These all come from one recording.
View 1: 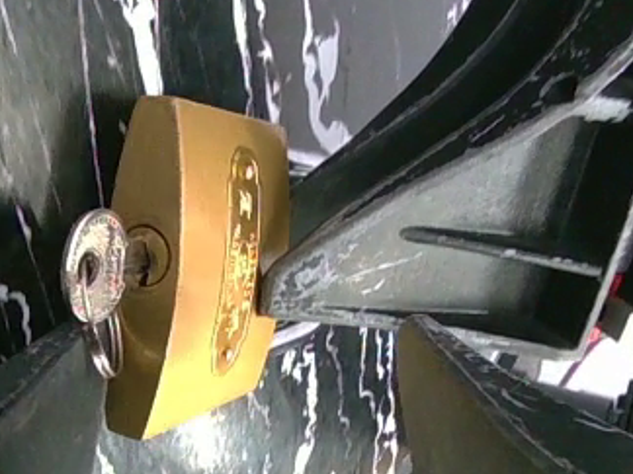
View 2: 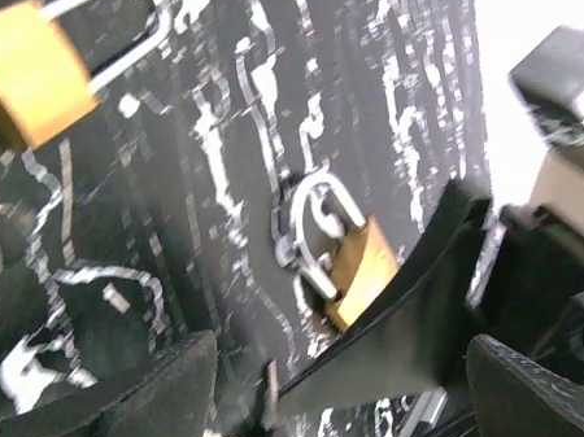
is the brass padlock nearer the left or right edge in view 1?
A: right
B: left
B

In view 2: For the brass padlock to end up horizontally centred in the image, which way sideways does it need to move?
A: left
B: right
B

